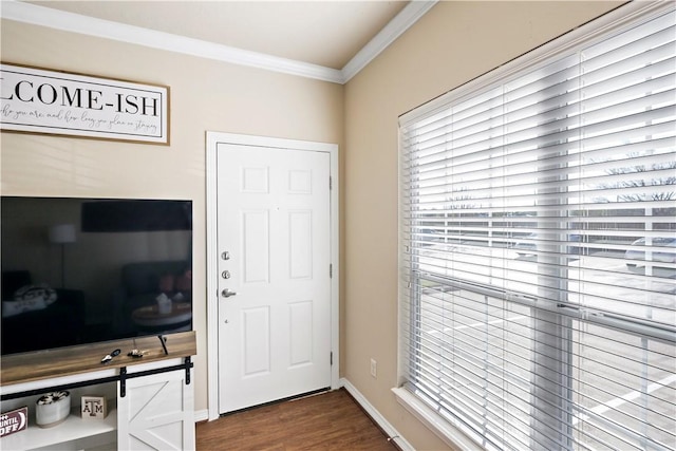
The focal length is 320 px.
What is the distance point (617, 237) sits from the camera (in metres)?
1.03

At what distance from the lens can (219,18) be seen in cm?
202

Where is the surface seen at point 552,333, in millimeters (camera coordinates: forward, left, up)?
(1216, -808, -405)

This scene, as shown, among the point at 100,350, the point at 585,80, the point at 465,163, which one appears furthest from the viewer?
the point at 100,350

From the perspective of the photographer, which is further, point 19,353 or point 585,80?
point 19,353

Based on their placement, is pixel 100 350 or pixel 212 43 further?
pixel 212 43

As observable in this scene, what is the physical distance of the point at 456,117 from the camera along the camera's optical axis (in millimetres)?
1637

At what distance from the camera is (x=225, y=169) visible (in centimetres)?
241

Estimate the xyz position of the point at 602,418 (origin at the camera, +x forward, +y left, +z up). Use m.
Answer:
(1.05, -0.86, -0.63)

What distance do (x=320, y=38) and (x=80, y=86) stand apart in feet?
5.18

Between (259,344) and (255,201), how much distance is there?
1.12 m

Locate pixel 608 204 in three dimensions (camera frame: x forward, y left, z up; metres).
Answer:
(1.03, -0.86, 0.07)

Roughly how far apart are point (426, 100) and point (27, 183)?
2.42m

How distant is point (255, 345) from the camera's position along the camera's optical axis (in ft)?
8.24

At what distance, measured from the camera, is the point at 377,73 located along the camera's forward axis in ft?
7.57

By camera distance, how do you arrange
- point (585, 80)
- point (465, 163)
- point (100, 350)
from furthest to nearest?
point (100, 350) → point (465, 163) → point (585, 80)

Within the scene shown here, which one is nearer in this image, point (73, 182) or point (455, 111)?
point (455, 111)

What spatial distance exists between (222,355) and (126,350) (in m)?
0.69

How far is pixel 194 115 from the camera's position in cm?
234

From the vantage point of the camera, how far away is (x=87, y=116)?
2.08m

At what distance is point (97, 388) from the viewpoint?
6.59 feet

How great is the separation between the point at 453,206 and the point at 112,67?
2.34 m

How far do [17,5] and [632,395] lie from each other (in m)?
3.45
